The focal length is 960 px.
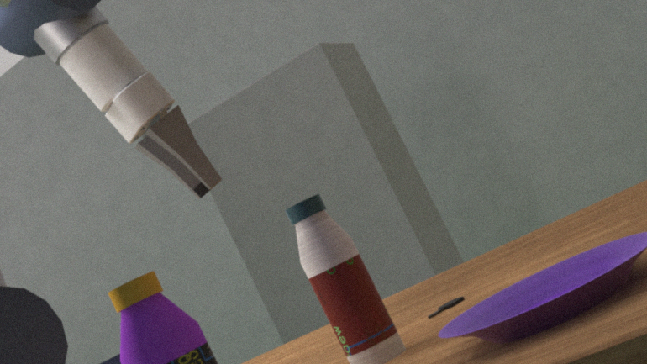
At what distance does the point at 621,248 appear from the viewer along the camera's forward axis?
0.598m

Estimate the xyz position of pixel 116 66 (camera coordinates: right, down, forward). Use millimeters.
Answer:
(-228, -126, 1052)

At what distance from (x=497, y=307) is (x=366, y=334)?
0.411ft

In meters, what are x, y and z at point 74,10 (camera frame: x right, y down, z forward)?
(-0.268, -0.184, 1.028)

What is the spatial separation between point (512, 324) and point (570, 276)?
0.349ft

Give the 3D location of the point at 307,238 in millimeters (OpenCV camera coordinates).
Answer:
(-12, 43, 727)

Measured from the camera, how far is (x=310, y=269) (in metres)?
0.726

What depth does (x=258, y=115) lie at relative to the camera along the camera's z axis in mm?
2577

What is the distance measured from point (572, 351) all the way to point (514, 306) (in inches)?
6.56

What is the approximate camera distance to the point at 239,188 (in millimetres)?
2632

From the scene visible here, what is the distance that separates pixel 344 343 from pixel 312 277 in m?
0.055

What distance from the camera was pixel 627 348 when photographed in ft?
1.421

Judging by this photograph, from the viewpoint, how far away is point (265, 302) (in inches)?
104.18

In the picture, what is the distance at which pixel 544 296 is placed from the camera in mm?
619

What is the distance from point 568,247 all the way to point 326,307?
0.860 ft

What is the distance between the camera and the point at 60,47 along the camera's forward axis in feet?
3.433

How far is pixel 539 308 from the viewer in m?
0.512
